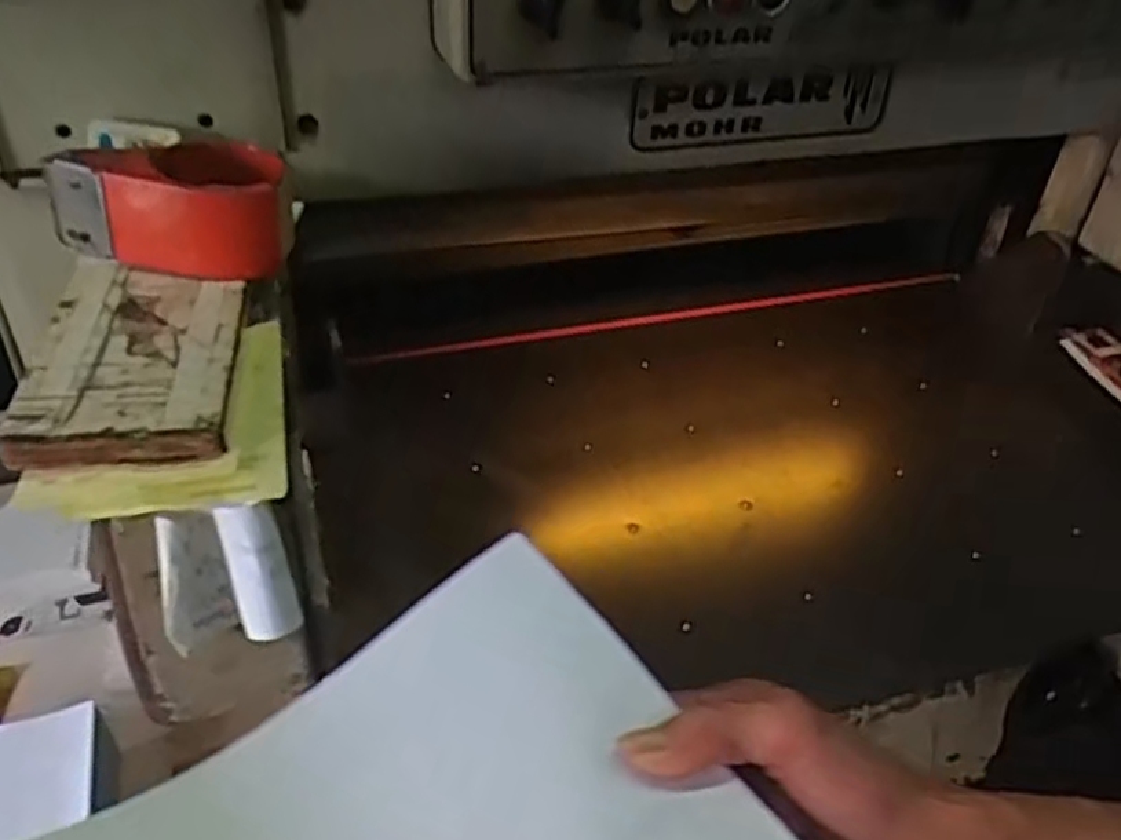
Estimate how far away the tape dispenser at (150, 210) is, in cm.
59.0
